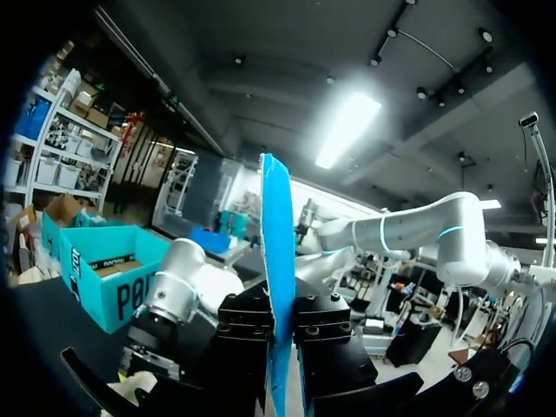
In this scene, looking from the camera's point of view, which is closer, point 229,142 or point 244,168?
point 229,142

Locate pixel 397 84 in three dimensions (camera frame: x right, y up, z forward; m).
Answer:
(1.277, 1.433, 1.367)

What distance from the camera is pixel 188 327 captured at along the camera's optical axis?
415 mm

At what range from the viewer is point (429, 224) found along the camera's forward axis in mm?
303

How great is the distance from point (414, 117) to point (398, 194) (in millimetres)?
2599

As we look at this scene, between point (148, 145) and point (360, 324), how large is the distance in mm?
4454

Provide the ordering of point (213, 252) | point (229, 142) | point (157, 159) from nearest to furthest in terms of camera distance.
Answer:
1. point (213, 252)
2. point (157, 159)
3. point (229, 142)

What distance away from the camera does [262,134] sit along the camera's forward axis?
3814 millimetres

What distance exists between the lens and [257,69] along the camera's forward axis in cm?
195.9

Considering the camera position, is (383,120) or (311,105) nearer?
(383,120)

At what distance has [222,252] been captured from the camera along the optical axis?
1.384 m

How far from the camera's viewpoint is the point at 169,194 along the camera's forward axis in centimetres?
350.9

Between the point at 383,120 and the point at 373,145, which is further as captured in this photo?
the point at 373,145

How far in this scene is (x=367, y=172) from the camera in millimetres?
3442

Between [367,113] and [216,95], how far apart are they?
2.707 meters

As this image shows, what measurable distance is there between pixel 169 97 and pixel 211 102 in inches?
33.90

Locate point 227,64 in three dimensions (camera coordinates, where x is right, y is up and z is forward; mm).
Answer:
(-813, 2166, 1936)

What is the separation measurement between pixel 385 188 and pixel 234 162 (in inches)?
153.30

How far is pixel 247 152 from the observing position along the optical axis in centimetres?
460.5

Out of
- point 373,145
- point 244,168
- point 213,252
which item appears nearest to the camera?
point 213,252

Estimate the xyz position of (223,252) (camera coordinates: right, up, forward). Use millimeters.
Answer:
(-471, -312, 1390)

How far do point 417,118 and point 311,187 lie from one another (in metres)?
3.136

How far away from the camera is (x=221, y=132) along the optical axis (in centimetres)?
363.1
